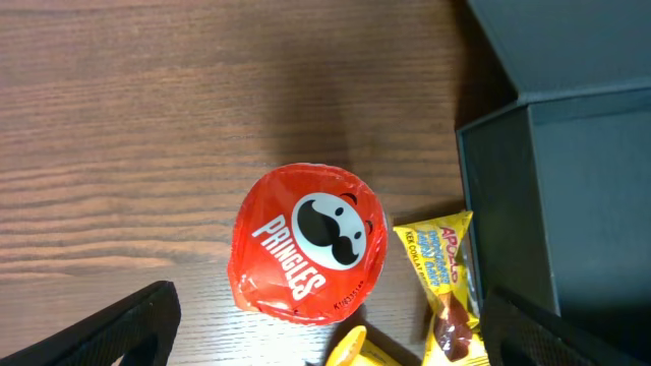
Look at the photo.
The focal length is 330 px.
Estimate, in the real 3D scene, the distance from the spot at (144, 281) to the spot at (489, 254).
about 24.1 centimetres

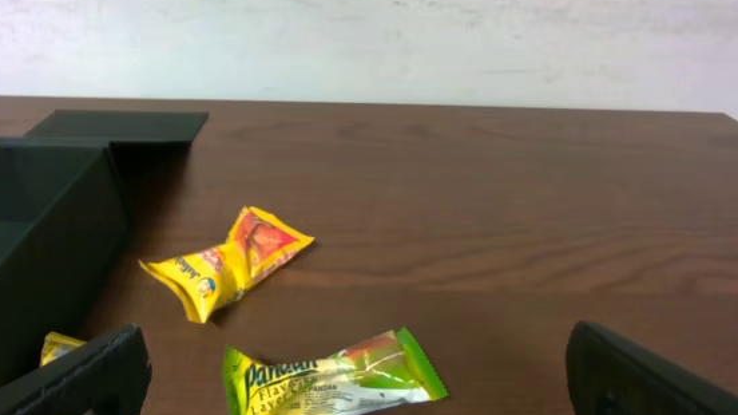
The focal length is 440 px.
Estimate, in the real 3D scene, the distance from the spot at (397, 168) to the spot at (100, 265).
about 29.2 centimetres

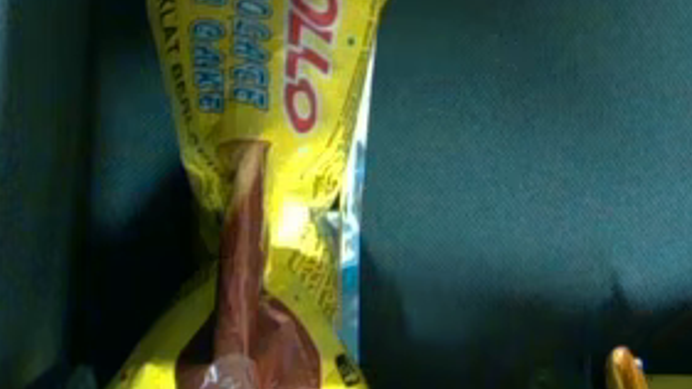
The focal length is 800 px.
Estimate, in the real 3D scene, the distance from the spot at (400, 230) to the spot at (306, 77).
about 4.8 centimetres

